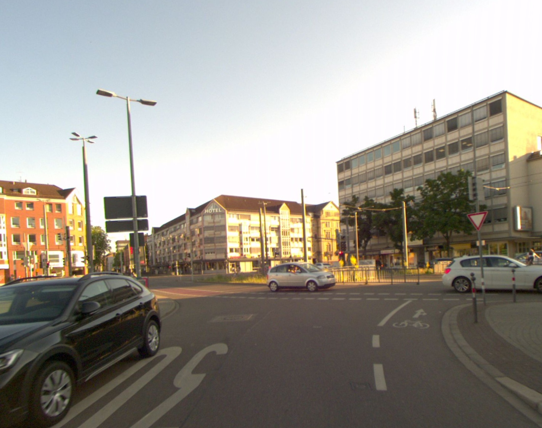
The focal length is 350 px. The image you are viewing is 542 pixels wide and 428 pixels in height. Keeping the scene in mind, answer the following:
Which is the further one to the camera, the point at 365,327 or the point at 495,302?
the point at 495,302

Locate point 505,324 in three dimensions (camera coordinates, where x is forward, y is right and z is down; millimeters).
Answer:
(6916, 5121, 2382)

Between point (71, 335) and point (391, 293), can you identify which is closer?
point (71, 335)

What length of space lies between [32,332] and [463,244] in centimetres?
4504

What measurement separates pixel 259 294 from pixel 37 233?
69248mm

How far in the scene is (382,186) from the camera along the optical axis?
54589 millimetres

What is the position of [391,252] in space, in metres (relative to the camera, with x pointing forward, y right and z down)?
(50.29, 18.07, 5.73)

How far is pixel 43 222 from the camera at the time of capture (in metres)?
75.9

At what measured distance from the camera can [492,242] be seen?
3903 cm

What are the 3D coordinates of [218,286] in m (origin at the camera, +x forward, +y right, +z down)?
(27.08, -4.06, 5.71)

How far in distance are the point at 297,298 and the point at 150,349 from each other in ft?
30.7

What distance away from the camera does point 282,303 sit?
13.6 metres

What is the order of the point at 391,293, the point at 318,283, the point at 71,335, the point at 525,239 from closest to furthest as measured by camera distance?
the point at 71,335
the point at 391,293
the point at 318,283
the point at 525,239

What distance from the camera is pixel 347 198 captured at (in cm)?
6185

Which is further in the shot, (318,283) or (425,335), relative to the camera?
(318,283)

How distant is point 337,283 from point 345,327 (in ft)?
40.4

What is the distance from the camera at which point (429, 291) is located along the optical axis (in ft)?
47.8

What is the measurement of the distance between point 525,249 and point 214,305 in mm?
40022

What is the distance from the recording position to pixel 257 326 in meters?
8.62

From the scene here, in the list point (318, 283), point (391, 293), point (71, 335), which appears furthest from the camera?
point (318, 283)

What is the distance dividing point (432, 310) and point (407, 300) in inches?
102

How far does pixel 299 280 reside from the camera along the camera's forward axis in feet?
56.4

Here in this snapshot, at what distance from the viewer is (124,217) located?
15311 mm
